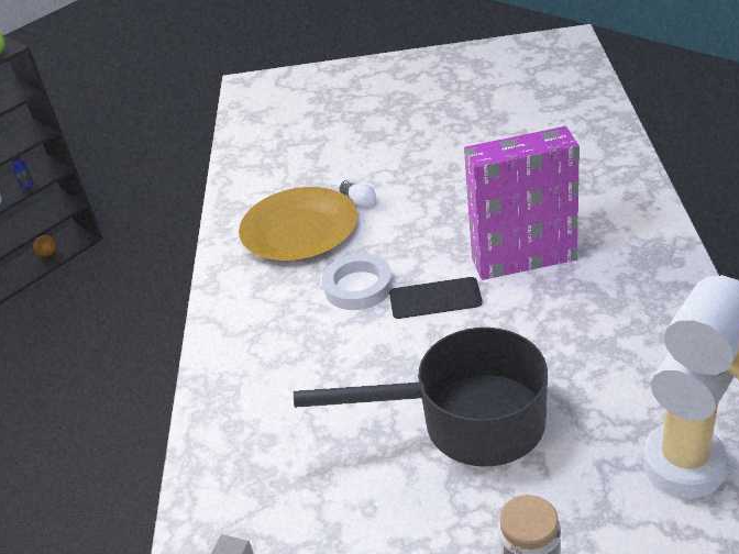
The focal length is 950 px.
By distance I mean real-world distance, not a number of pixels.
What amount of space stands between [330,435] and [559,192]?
1.664 ft

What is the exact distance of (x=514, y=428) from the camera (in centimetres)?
121.9

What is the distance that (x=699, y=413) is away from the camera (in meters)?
1.09

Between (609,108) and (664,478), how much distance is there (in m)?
0.92

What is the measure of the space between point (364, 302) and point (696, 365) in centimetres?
60.0

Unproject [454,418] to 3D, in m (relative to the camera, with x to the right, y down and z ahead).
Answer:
(0.108, 0.179, 1.212)

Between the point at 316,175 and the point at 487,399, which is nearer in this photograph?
the point at 487,399

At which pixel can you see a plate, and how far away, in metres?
[298,223], 1.718 metres

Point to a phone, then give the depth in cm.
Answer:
(434, 297), 151.6 cm

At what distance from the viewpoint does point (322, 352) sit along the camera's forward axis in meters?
1.46

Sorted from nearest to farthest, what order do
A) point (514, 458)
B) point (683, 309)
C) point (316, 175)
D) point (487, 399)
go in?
point (683, 309), point (514, 458), point (487, 399), point (316, 175)

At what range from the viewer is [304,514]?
123.8cm

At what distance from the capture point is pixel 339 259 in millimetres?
1593

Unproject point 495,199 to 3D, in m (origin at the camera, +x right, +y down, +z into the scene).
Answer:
(0.191, -0.117, 1.446)

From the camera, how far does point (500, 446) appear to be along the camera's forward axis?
1.24 m

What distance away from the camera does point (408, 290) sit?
1.54m

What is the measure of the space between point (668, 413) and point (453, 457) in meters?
0.29

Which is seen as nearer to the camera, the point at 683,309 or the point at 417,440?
the point at 683,309

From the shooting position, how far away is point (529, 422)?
1.23 m

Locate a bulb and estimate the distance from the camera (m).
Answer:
(359, 194), 1.707 m
